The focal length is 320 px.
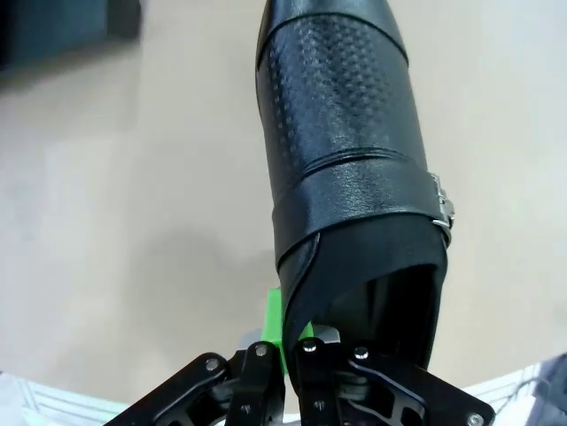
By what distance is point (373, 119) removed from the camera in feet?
0.364

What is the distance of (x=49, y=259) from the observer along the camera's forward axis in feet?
0.866

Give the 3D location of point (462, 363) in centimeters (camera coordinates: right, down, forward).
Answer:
(18.7, 15.3, 28.7)

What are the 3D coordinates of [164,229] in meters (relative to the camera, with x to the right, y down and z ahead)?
(-0.106, 0.008, 0.262)

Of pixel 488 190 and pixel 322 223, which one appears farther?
pixel 488 190

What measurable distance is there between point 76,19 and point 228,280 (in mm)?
251

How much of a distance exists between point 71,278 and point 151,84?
0.662ft

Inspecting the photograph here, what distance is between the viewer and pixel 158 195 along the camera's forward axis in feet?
0.848

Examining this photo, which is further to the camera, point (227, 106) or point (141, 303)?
point (141, 303)

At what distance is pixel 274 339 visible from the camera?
115 mm

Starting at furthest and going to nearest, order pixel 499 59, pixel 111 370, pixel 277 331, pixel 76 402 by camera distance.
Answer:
pixel 76 402 > pixel 111 370 > pixel 499 59 > pixel 277 331

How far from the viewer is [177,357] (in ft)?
0.913

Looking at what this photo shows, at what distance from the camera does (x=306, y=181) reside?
4.37 inches

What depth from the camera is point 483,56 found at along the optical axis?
24.4cm

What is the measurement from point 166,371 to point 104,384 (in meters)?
0.087

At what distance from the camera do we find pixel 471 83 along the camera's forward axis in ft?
0.814

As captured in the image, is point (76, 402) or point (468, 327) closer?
point (468, 327)

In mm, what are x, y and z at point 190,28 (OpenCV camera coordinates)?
(-84, -167, 238)

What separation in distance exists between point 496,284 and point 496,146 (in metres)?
0.137

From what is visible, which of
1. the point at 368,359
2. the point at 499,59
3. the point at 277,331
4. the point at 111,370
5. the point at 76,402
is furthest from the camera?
the point at 76,402

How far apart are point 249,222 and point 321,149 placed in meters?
0.160

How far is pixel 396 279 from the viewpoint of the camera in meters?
0.125

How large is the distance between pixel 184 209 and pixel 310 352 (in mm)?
191
